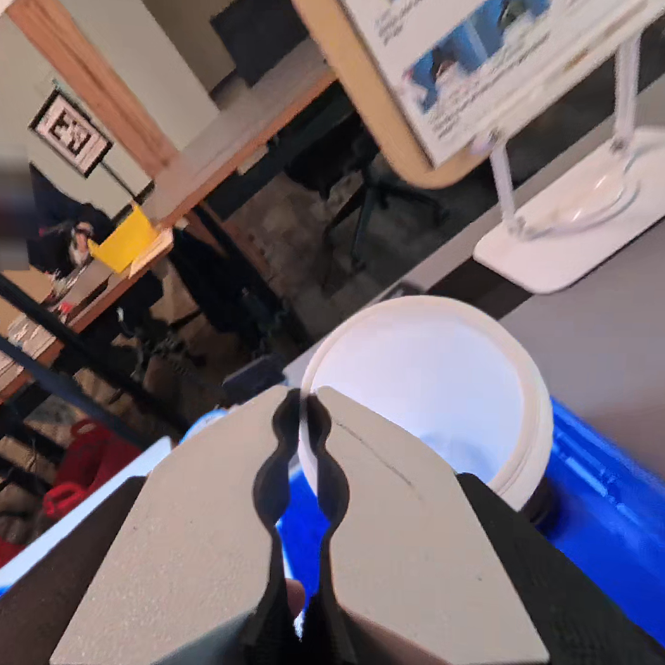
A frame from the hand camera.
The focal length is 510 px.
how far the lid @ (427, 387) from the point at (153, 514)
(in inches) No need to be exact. Roughly 3 inches in a straight line.
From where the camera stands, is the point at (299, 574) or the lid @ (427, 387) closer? Looks like the lid @ (427, 387).
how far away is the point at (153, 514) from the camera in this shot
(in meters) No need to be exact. I'd estimate 0.08 meters.
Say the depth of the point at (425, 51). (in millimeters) It's about 482 millimeters away.
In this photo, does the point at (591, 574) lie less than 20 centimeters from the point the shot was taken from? No.
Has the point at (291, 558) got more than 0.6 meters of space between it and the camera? No.
